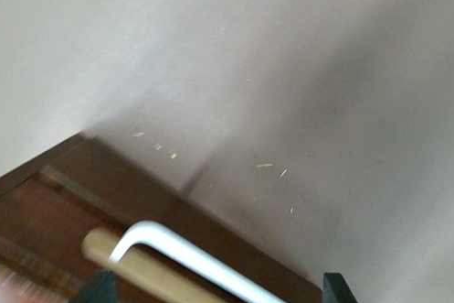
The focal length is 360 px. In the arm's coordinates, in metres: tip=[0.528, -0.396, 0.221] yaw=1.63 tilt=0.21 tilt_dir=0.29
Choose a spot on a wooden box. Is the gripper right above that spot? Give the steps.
Wooden box: pixel (28, 217)
Where the gripper would land: (221, 143)
Offset right in the picture ≈ -0.121 m
Offset up in the picture ≈ 0.004 m
Picture right, in the arm's axes = (cos(yaw), sin(yaw)) = (cos(1.63), sin(1.63)) = (-0.059, 0.998)
Picture up, in the arm's axes = (-sin(yaw), cos(yaw)) = (-0.998, -0.059)
Move = offset right · picture right + offset up · picture up = -0.121 · (-0.059, 0.998) + 0.004 · (-0.998, -0.059) = (0.003, -0.121) m
Goal = tip + move = (0.528, -0.396) + (0.003, -0.121) = (0.531, -0.517) m
Distance to move = √(0.003² + (-0.121)²) = 0.121 m
Lined up (within 0.02 m)? 0.121 ≥ 0.02, so no
